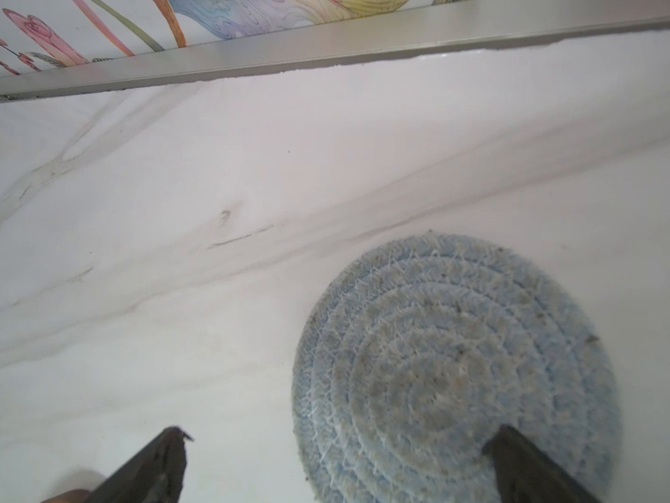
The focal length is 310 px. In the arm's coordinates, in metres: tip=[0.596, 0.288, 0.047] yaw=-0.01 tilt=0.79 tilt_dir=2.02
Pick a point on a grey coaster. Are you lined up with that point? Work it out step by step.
Grey coaster: at (452, 380)
Where the gripper would land if it went straight down: (363, 424)
Gap right in the picture ≈ 0.034 m
Gap up in the picture ≈ 0.015 m
Picture right, in the arm's axes = (cos(yaw), sin(yaw)) = (cos(-0.01), sin(-0.01)) = (1.000, -0.010)
Picture up, in the arm's axes = (-sin(yaw), cos(yaw)) = (0.010, 1.000)
Move = gap right · picture right + gap up · picture up = 0.034 · (1.000, -0.010) + 0.015 · (0.010, 1.000) = (0.034, 0.015) m
New position = tip + move = (0.596, 0.288) + (0.034, 0.015) = (0.630, 0.303) m
Length of the move = √(0.034² + 0.015²) = 0.037 m
Lined up (within 0.02 m)? 0.037 ≥ 0.02, so no
